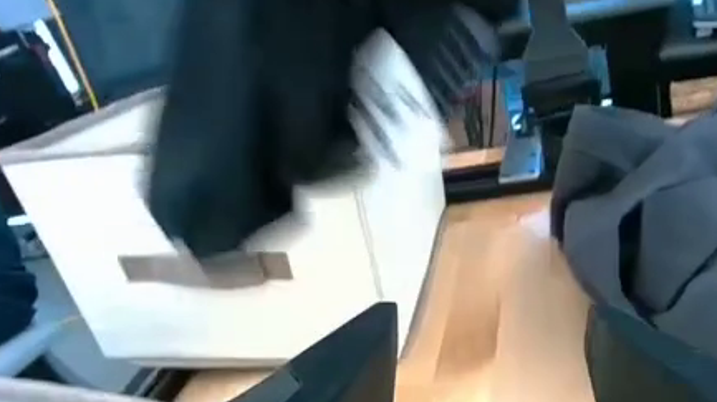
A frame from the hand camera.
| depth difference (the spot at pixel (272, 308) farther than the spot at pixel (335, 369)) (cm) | 38 |
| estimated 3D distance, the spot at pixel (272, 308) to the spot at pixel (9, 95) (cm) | 263 |
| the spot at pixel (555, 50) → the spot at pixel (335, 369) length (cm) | 57 |
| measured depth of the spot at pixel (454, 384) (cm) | 41 |
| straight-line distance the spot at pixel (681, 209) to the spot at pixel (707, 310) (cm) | 6 |
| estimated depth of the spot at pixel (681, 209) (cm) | 32 |
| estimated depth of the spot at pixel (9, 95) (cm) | 258 |
